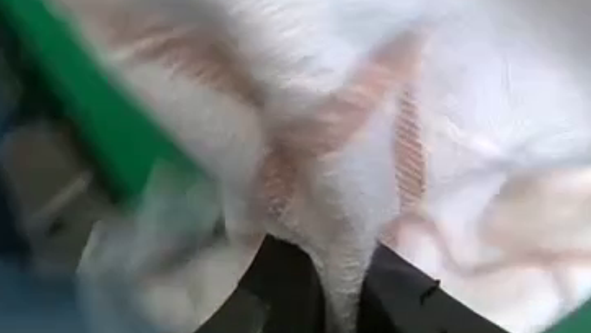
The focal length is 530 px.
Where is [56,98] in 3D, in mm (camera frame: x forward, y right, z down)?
(415, -193, -55)

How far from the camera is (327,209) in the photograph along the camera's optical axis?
0.100m

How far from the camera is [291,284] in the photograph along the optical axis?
0.250 ft

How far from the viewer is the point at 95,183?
43.2cm

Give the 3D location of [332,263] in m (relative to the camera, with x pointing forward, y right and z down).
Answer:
(0.087, 0.006, 0.016)

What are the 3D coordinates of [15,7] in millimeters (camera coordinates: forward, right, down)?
(426, -235, -134)

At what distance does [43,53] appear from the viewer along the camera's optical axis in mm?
425

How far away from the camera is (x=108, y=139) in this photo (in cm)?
42.2

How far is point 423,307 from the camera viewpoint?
0.070 metres

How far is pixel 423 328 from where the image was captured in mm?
64

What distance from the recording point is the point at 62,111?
16.68 inches

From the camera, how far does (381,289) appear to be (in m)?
0.075
